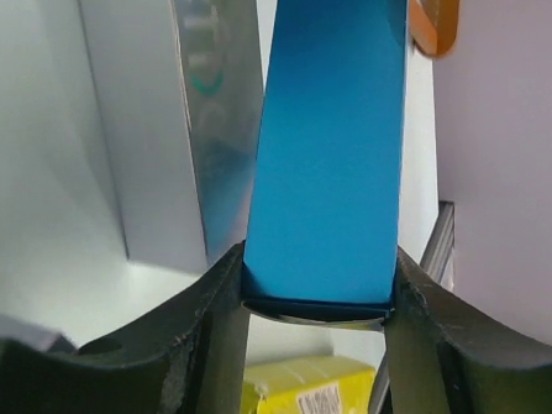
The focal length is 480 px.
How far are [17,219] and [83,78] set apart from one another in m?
0.047

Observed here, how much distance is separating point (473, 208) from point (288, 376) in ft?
1.861

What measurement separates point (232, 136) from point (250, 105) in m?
0.016

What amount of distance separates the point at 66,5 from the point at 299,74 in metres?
0.074

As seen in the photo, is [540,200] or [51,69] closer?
[51,69]

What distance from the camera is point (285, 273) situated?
0.404 feet

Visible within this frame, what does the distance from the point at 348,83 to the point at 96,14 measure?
0.081 metres

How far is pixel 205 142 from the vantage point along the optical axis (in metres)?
0.161

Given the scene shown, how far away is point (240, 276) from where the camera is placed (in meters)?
0.127

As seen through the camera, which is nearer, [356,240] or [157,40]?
[356,240]

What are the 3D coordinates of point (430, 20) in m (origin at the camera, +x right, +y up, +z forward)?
(0.139, 0.168, 0.418)

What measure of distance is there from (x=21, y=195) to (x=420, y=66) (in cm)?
43.4

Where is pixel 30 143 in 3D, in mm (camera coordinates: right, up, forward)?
(-71, 18, 146)

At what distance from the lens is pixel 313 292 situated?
12.0 cm

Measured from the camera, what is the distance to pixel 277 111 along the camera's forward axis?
13.4cm

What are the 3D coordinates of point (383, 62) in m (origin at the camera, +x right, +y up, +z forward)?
(0.030, 0.040, 0.132)

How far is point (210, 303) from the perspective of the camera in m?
0.098

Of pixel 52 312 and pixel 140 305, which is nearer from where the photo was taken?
pixel 52 312

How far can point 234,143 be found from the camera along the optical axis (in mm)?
174

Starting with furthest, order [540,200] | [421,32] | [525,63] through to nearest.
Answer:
[540,200]
[525,63]
[421,32]

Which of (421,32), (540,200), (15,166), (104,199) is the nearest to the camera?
(15,166)

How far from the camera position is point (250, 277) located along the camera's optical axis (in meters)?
0.125

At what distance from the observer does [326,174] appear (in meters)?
0.127
